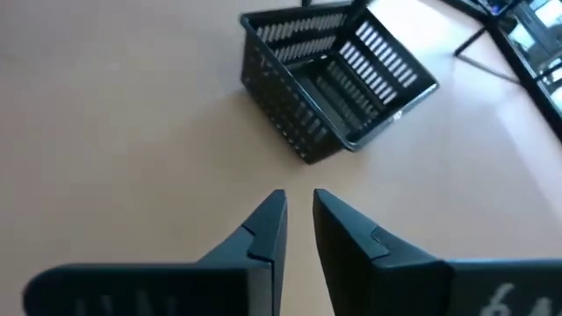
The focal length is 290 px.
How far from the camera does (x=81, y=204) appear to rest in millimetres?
141

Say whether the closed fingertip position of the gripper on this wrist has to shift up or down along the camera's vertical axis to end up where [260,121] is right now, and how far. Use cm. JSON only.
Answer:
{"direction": "up", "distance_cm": 4.7}

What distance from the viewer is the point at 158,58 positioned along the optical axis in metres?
0.207

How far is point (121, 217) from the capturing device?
0.478 ft

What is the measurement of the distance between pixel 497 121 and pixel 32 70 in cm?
51.3

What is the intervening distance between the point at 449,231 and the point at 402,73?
5.77 inches

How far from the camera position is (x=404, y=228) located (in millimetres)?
226

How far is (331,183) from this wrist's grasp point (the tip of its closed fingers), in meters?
0.112

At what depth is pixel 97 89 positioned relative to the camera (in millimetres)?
175

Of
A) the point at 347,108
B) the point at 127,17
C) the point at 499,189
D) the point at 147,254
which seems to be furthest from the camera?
the point at 499,189

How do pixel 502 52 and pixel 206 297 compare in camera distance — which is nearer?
pixel 206 297

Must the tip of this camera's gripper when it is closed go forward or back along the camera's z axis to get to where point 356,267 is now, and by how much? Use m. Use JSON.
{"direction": "back", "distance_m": 0.041}

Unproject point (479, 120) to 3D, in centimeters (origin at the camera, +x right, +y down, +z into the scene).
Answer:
(26.4, -5.1, 38.0)

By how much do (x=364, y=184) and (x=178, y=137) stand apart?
5.74 inches

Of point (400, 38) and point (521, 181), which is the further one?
point (400, 38)

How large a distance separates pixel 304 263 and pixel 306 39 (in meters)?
0.184

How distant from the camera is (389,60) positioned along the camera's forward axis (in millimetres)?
264

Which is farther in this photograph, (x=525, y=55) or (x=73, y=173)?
(x=525, y=55)

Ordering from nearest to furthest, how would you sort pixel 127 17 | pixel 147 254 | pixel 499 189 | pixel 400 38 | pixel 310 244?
pixel 147 254 → pixel 310 244 → pixel 127 17 → pixel 499 189 → pixel 400 38

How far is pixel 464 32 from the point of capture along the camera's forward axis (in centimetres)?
53.7

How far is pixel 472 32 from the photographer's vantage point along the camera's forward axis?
1.839 ft

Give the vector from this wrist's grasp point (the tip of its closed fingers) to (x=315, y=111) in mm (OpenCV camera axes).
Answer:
(10, -48, 69)

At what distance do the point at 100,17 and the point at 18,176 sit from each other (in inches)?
5.11

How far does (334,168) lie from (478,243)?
15.4cm

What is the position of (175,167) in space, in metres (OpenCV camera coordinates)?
(-0.064, 0.005, 0.171)

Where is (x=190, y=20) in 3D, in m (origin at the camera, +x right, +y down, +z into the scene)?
(-0.077, -0.117, 0.241)

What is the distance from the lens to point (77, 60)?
0.180m
